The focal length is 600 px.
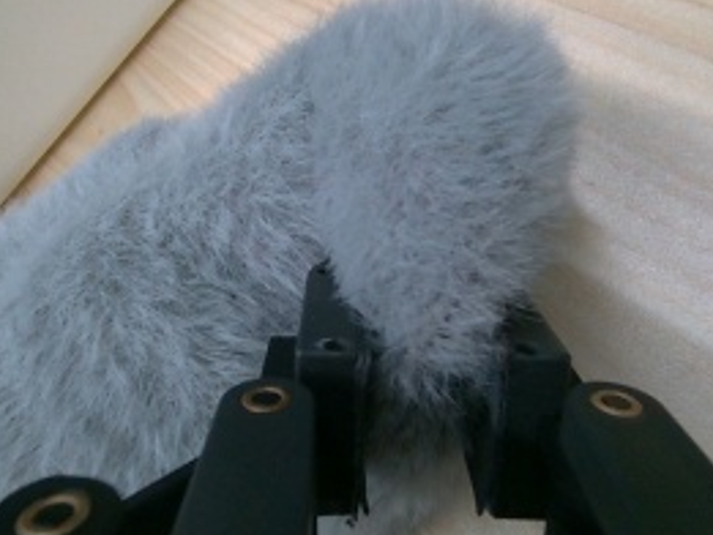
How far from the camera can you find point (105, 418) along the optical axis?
95mm

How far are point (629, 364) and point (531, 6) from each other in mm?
94

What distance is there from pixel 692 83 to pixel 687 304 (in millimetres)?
48

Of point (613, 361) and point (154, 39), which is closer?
point (613, 361)

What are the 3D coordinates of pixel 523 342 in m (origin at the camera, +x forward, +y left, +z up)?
(0.076, -0.021, -0.010)

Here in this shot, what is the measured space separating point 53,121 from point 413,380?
0.203 meters

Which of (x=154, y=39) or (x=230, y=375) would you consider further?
(x=154, y=39)

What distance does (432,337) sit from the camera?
7.8cm

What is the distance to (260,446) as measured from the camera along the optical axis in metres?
0.062

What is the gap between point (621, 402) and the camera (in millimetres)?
71

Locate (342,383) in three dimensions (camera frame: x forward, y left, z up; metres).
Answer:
(0.074, 0.002, -0.014)

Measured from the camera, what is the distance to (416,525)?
9.1 cm

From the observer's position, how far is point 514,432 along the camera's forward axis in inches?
2.93

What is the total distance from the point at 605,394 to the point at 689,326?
0.045 m

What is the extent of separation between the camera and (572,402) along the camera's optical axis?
70 millimetres

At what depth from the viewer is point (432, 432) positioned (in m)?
0.085

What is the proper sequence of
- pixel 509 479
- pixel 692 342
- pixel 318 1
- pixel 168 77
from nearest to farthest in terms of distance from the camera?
pixel 509 479 → pixel 692 342 → pixel 318 1 → pixel 168 77
